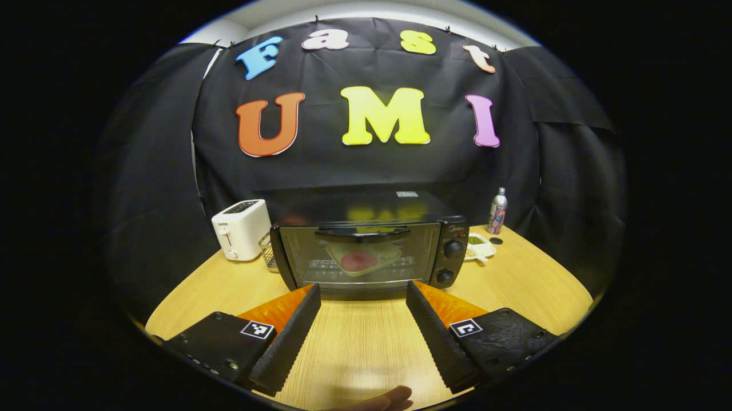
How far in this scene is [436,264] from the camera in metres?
0.280

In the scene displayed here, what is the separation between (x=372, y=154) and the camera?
0.615 metres

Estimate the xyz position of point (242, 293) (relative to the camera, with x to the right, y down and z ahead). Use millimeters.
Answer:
(-277, 216, 309)

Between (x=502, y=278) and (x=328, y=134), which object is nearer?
(x=502, y=278)

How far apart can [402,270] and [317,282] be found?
0.508ft

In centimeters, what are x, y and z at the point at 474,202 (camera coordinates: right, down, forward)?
(47.4, -3.7, 67.9)

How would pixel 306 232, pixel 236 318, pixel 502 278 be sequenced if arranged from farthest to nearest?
pixel 502 278 > pixel 306 232 > pixel 236 318

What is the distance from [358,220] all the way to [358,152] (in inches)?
16.59

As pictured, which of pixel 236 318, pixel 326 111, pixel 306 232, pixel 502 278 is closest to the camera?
pixel 236 318

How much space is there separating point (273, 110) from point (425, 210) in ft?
2.230

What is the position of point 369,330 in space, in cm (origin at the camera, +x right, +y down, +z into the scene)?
(1.0, 23.0, 24.5)

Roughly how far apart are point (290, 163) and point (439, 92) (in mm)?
676

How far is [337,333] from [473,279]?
1.039ft

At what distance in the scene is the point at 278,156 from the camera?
0.598 meters

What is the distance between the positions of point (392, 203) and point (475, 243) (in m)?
0.324

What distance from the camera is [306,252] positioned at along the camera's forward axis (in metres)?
0.276

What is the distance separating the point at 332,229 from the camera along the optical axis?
10.08 inches

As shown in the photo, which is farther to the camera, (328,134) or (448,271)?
(328,134)

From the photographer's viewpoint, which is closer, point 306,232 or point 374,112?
point 306,232

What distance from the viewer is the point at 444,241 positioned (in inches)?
10.32

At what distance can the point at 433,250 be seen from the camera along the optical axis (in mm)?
271

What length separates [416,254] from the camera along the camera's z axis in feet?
0.909

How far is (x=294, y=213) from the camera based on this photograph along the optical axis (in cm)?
32.0
